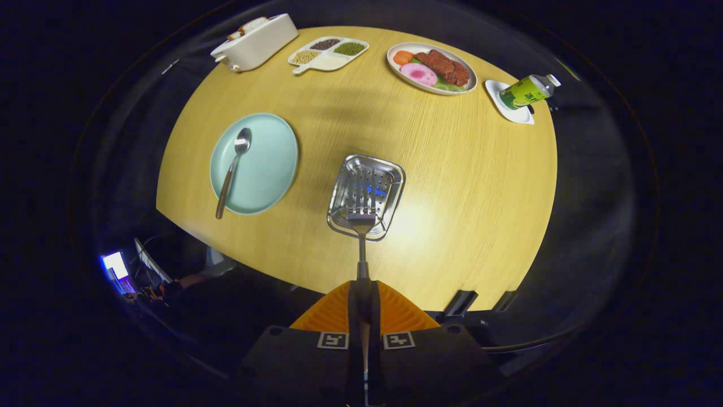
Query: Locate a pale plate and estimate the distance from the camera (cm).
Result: (271, 164), 29.0 cm
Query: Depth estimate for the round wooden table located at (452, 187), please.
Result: The image puts the round wooden table located at (452, 187) at a depth of 29.0 cm.
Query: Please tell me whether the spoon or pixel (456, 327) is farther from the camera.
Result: Of the spoon and pixel (456, 327), the more distant from the viewpoint is the spoon.
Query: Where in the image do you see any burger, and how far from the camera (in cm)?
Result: I'd need a view that shows the burger, and this one doesn't.
